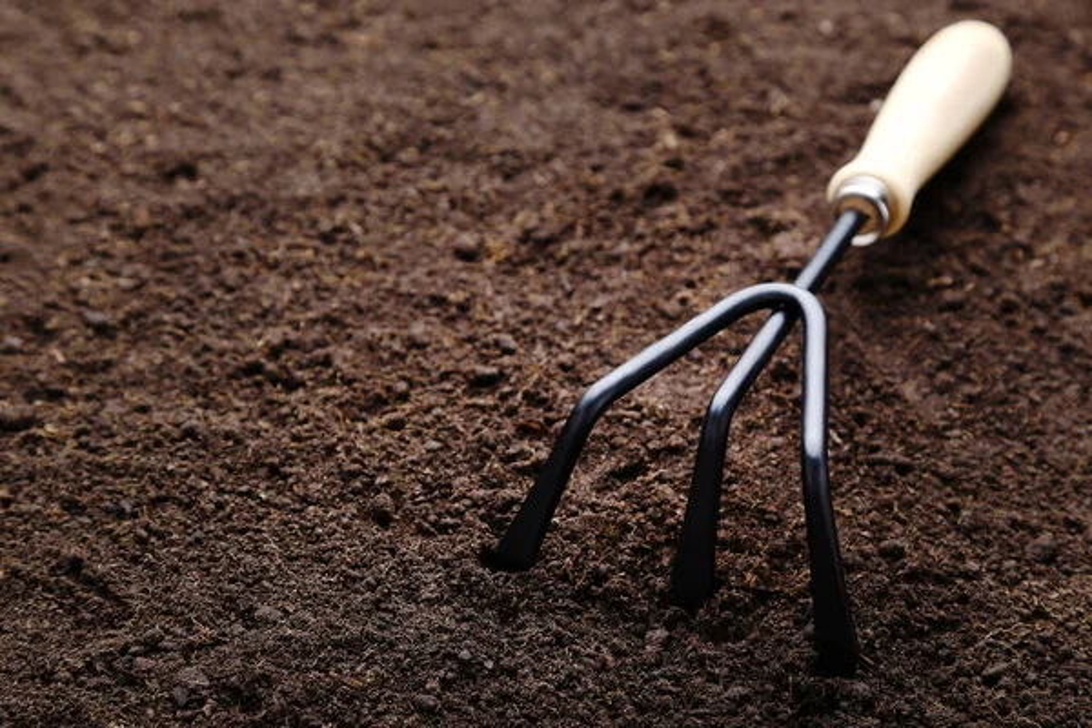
Q: Work out how far the wooden handle is from the camera's viewpoint.
A: 0.544m
Q: Work out how far pixel (157, 288) is from the camera's viewpoint.
A: 0.545m
Q: Work out how far the black metal shaft is from the camera's viewpoint.
A: 0.427m
Q: Work out how far the metal ferrule is from the camera's viewpoint.
A: 0.524m
Q: Work out how far pixel (1003, 350) is from the camera's viewpoint.
A: 0.532m
Q: Work out how far pixel (24, 233) is from the camera's viewpoint.
A: 0.566m
